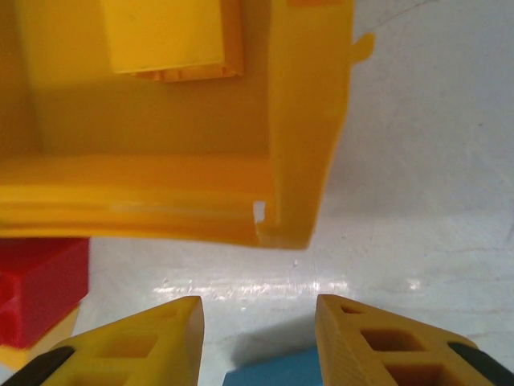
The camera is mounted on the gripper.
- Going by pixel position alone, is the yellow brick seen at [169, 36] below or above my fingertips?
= above
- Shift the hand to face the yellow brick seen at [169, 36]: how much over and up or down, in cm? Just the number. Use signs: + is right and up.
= [-2.4, 7.3]
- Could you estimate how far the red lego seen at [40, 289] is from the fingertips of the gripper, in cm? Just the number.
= 8.5
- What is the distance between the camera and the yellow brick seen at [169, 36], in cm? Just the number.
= 8.4
